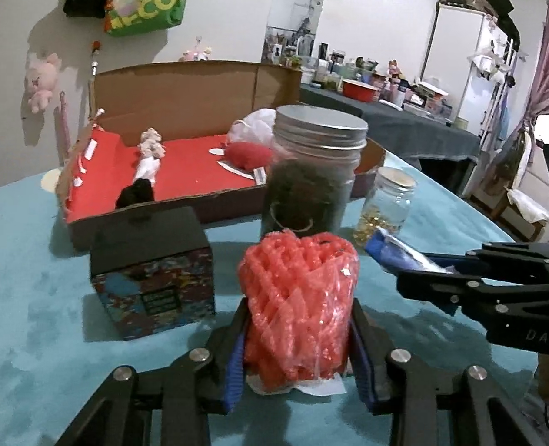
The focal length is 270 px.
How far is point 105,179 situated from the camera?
0.266 metres

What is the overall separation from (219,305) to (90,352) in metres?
0.100

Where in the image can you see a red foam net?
[300, 306]

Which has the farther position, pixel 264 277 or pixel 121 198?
pixel 121 198

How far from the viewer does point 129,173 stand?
1.035 ft

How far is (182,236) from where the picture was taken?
5.35 inches

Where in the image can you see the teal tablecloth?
(29, 319)

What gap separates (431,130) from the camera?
1020 millimetres

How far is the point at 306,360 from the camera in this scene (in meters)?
0.073

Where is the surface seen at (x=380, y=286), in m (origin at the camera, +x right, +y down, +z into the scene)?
(0.090, 0.054, 0.210)

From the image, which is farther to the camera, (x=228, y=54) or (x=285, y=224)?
(x=228, y=54)

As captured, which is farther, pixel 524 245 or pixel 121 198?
pixel 121 198

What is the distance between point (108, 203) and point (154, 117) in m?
0.208

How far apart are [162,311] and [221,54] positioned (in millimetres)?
1278

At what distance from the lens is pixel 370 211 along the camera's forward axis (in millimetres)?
232

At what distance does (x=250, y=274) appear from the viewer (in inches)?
4.09

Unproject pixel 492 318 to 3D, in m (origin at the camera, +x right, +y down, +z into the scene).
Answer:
(0.099, 0.043, 0.086)

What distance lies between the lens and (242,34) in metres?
1.049

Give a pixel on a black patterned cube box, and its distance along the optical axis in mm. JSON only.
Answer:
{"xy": [153, 270], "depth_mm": 123}

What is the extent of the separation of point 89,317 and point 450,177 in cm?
190.8
